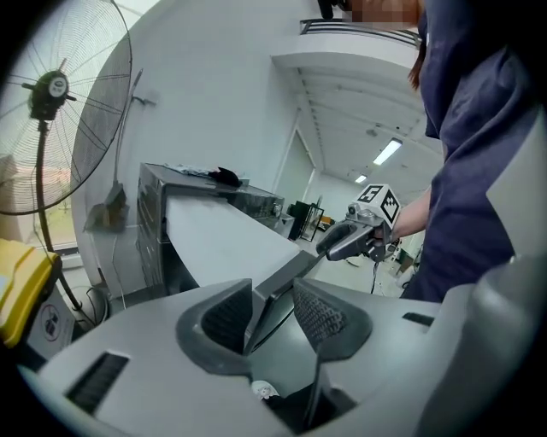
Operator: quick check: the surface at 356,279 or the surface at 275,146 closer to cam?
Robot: the surface at 275,146
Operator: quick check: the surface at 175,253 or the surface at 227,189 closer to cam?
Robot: the surface at 175,253
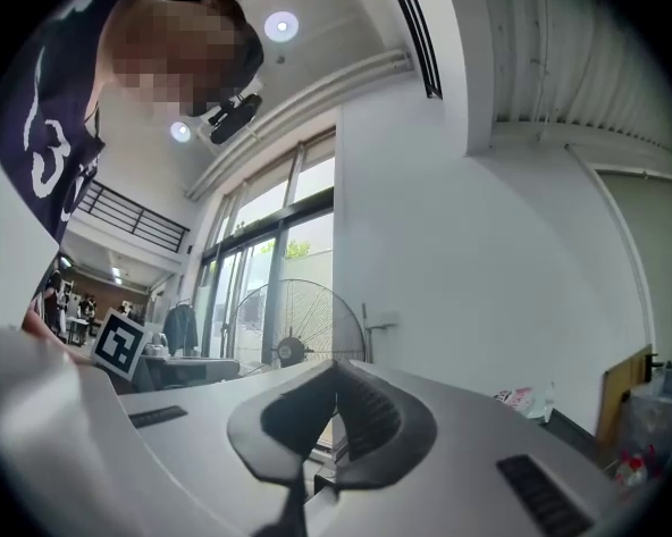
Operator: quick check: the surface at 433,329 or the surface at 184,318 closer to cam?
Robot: the surface at 433,329
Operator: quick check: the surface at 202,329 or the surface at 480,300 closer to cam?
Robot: the surface at 480,300
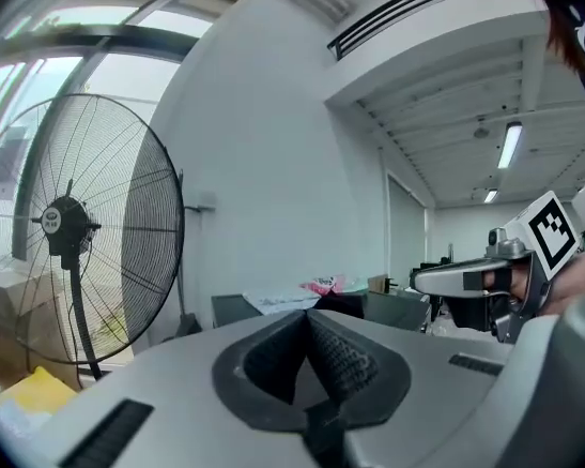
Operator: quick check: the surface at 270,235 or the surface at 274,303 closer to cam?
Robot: the surface at 274,303
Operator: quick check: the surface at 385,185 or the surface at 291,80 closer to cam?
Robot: the surface at 291,80
